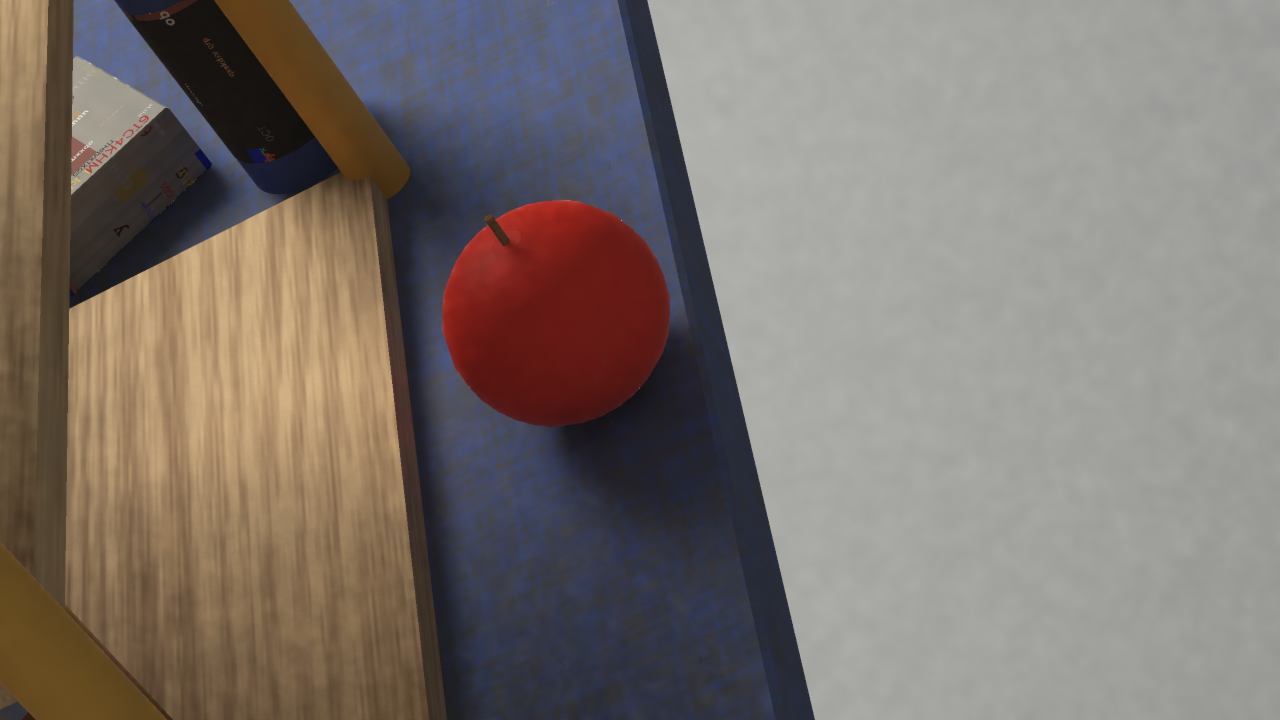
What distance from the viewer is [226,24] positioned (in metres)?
0.998

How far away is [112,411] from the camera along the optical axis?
98.6cm

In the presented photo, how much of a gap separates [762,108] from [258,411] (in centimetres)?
160.3

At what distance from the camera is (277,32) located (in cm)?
96.9

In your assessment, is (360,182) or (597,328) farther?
(360,182)

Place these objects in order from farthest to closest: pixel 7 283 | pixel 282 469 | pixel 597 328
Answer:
1. pixel 282 469
2. pixel 597 328
3. pixel 7 283

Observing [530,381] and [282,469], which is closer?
[530,381]

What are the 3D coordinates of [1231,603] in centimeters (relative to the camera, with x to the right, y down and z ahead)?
(36.8, 15.2, 195.1)

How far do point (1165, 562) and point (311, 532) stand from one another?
3.886 ft

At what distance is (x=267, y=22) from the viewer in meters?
0.966

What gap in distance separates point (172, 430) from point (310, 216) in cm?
8.9

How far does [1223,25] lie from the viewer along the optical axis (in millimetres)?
2326

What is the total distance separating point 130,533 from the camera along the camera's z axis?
938 mm

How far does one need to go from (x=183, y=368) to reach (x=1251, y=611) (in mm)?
1100

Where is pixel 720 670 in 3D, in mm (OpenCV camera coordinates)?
(21, 79, 800)

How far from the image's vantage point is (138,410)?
0.979 m

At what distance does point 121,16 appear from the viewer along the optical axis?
1179 mm

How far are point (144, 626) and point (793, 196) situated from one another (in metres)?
1.559

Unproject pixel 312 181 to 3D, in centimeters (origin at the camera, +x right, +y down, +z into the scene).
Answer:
(-10.9, -5.9, 104.0)

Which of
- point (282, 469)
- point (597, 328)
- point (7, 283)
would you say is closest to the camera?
point (7, 283)

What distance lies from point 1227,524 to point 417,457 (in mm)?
1168

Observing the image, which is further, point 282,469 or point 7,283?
point 282,469

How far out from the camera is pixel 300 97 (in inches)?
38.80
